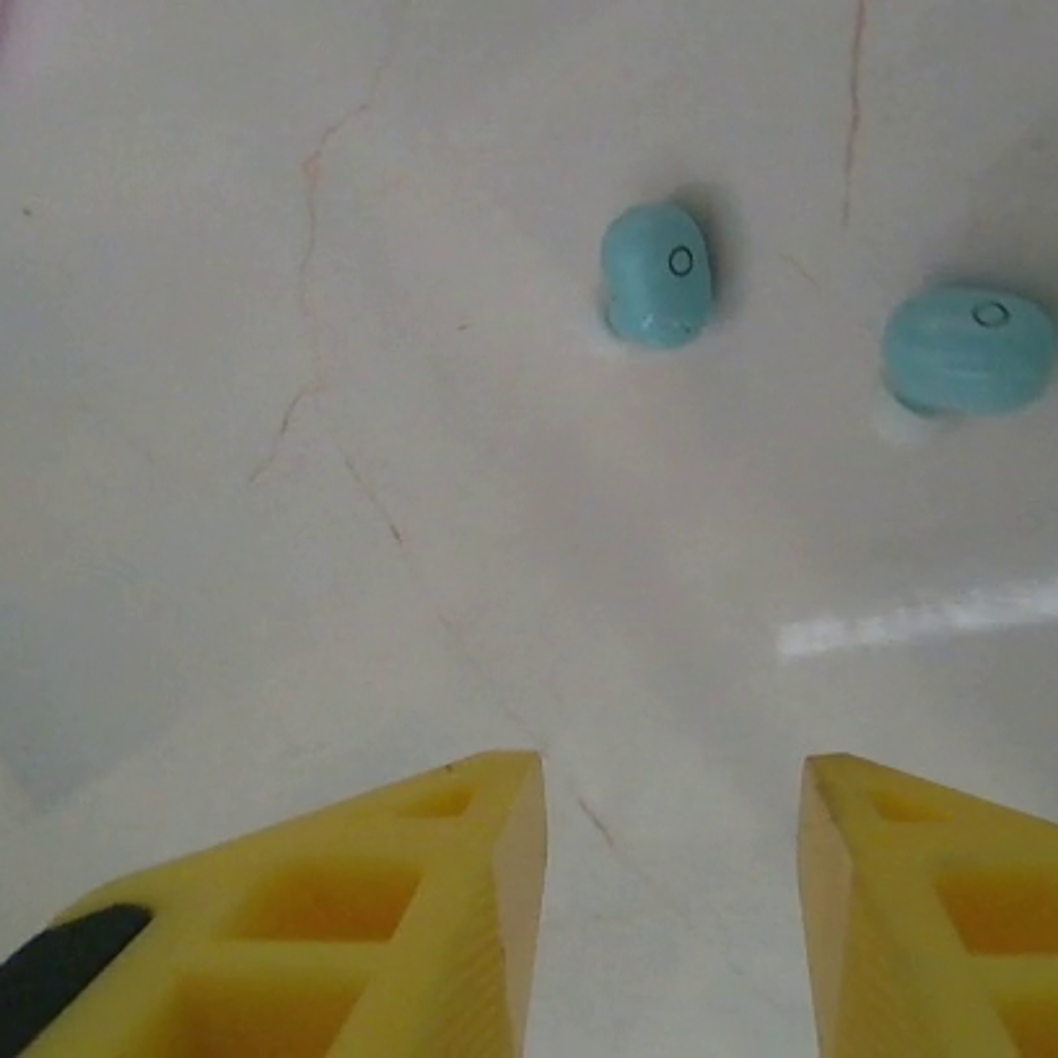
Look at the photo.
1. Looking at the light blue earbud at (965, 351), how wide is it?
Approx. 2 centimetres
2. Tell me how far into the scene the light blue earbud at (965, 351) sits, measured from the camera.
Approx. 13 centimetres
